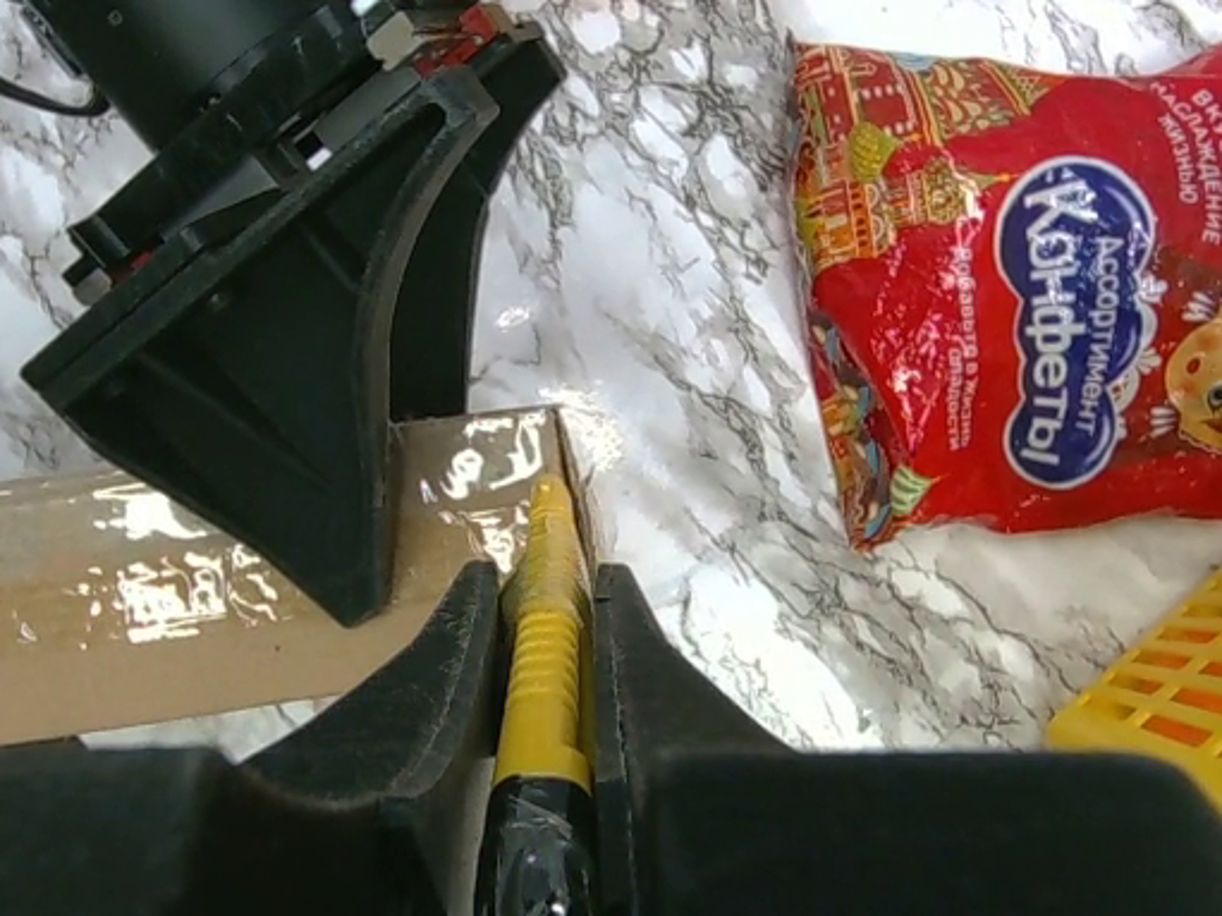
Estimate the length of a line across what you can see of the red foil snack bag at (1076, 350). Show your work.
Physical size ≈ 17.7 cm
Opposite edges: (1056, 75), (1090, 521)
Size in the image = sqrt((1090 - 1056)^2 + (521 - 75)^2) = 447 px
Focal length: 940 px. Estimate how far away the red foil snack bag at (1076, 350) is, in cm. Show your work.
Depth = focal length * physical size / size in the image = 940 * 17.7 / 447 = 37.2 cm
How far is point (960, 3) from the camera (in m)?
0.43
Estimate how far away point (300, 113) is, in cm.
17.9
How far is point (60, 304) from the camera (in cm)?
40.8
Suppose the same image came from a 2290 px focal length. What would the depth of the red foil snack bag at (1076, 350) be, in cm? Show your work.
Depth = focal length * physical size / size in the image = 2290 * 17.7 / 447 = 90.7 cm
